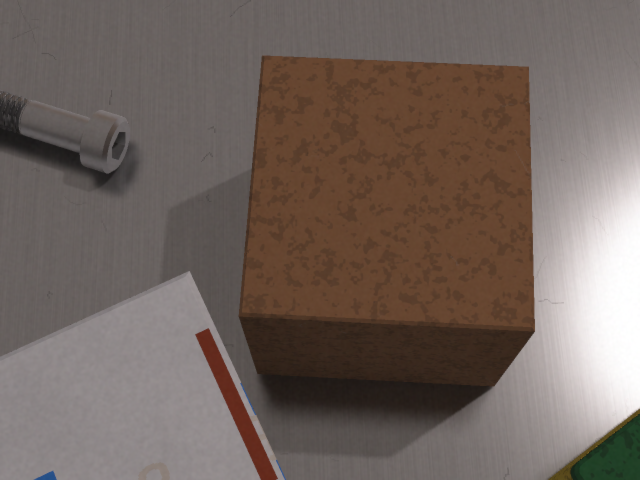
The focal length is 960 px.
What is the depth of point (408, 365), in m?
0.265
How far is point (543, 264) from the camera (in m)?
0.297
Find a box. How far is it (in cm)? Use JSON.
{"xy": [389, 221], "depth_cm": 23.6}
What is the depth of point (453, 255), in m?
0.232
